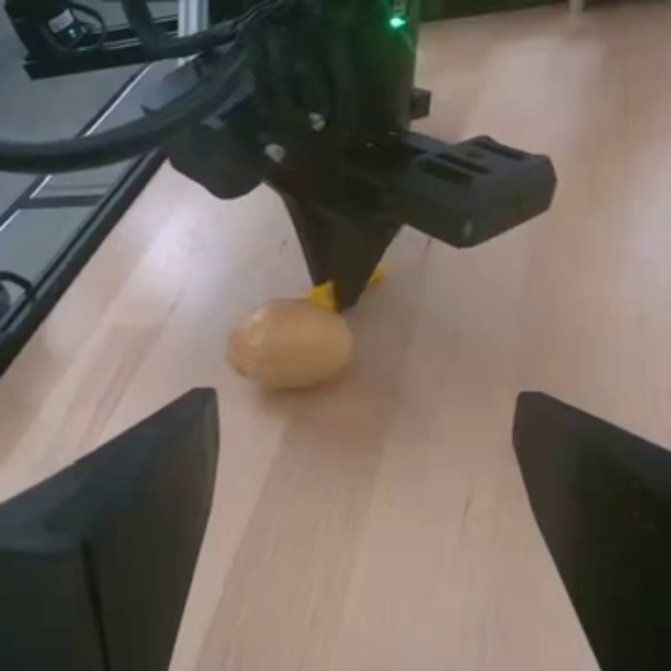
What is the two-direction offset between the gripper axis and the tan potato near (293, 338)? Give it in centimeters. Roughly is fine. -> left: 2 centimeters / down: 4 centimeters
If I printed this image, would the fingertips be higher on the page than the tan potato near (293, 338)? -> no
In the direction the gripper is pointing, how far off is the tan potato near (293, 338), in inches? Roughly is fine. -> 6 inches
